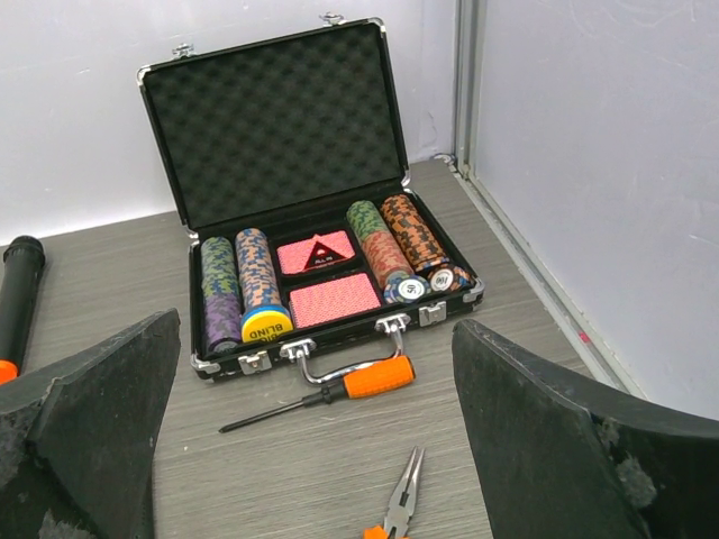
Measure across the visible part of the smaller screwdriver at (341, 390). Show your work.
True size: about 18.5 cm
Edges: (219, 431), (411, 367)
Apparent size = sqrt((411 - 219)^2 + (431 - 367)^2) = 202 px
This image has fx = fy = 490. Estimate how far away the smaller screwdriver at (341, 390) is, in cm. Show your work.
Distance = focal length * true size / apparent size = 490 * 18.5 / 202 = 44.9 cm
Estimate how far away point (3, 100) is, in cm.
63.5
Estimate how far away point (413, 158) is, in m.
0.776
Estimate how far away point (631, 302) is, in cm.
43.6
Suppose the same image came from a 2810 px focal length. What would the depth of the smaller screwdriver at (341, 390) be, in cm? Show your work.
Distance = focal length * true size / apparent size = 2810 * 18.5 / 202 = 257.4 cm
